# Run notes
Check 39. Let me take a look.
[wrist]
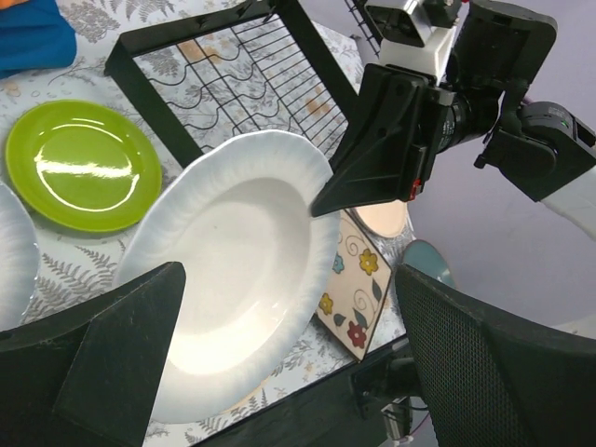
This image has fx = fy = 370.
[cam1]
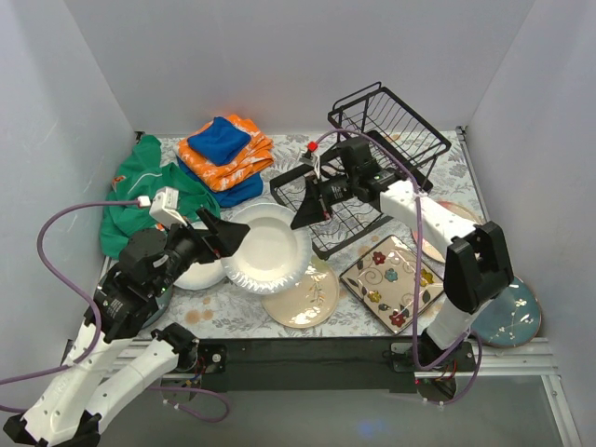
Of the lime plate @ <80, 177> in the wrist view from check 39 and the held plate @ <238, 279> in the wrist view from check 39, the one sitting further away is the lime plate.
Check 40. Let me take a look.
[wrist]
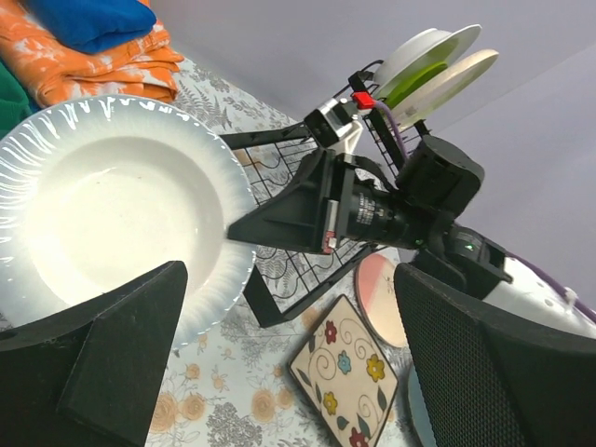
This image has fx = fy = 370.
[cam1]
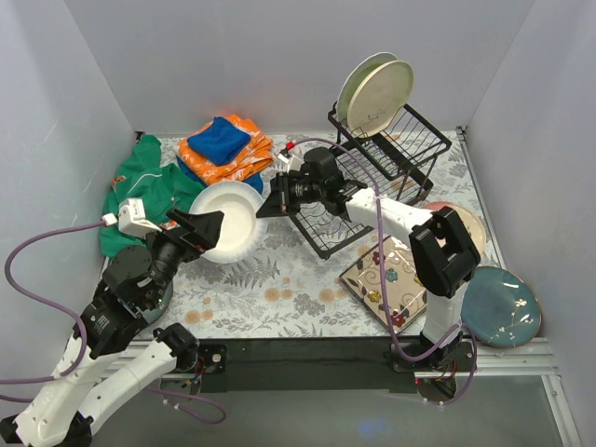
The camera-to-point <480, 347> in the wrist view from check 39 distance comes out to 8.2 centimeters.
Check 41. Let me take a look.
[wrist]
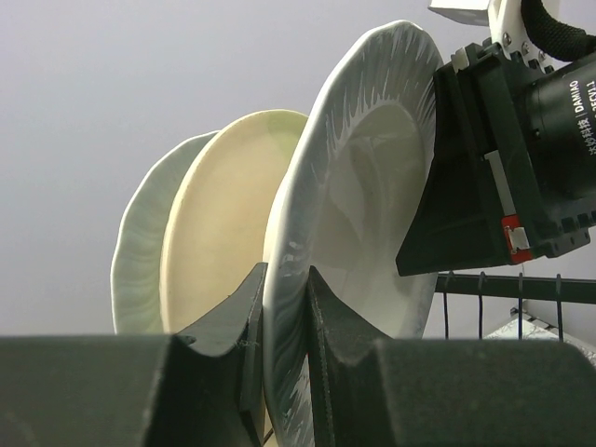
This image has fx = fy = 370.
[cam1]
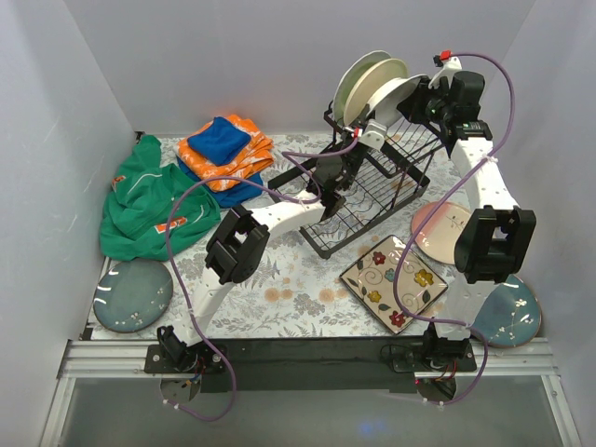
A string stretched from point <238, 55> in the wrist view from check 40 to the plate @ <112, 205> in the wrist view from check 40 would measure 52.1 centimeters.
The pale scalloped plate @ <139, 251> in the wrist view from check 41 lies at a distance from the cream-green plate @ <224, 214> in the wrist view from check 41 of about 5.2 centimeters.
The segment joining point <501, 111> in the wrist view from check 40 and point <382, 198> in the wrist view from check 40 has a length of 72.7 centimeters.
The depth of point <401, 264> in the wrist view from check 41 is 21.9 centimeters.
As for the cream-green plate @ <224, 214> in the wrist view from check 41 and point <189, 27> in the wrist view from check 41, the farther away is point <189, 27> in the wrist view from check 41.
